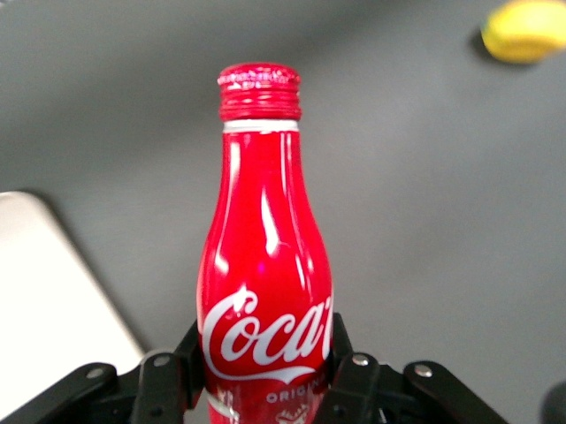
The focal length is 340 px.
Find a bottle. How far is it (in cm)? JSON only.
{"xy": [263, 287], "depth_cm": 9.7}
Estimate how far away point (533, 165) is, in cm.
39.0
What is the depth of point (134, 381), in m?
0.10
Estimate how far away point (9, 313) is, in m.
0.38
